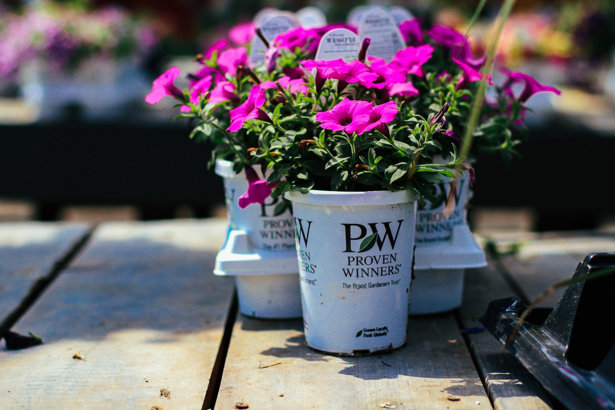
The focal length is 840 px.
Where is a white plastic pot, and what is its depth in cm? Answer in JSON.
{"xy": [353, 274], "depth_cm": 67.6}
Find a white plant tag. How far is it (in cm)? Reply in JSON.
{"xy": [270, 33], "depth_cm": 81.6}
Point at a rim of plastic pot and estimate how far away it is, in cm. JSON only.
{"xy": [353, 198], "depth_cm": 65.4}
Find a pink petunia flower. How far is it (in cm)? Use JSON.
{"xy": [528, 86], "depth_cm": 76.1}
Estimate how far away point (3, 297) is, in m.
0.862
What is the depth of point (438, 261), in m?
0.757
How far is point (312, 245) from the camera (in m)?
0.684
